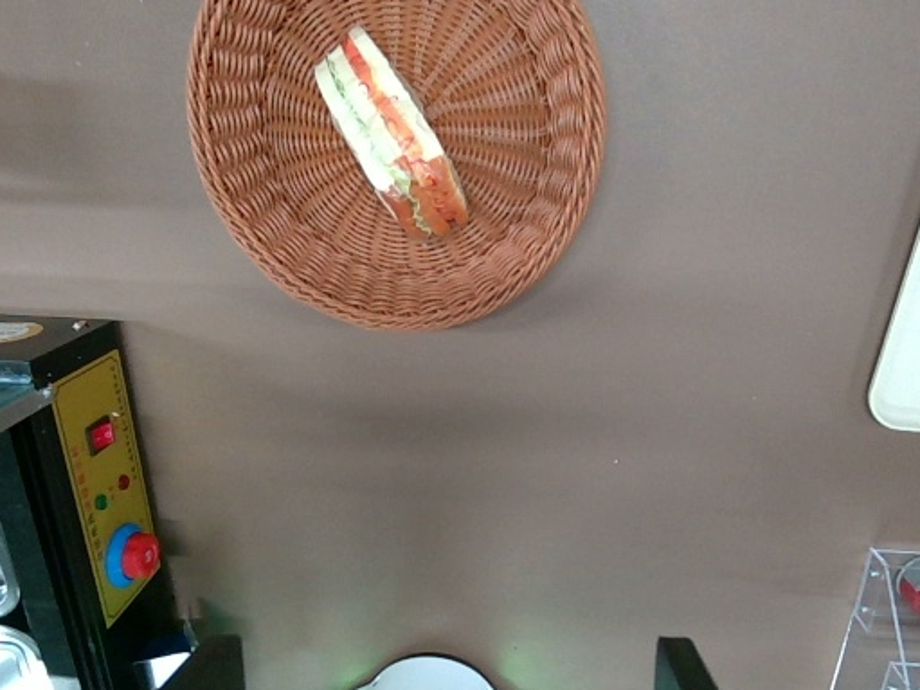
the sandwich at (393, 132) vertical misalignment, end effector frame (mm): up by 188
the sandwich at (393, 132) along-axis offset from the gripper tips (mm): 315
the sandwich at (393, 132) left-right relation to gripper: left
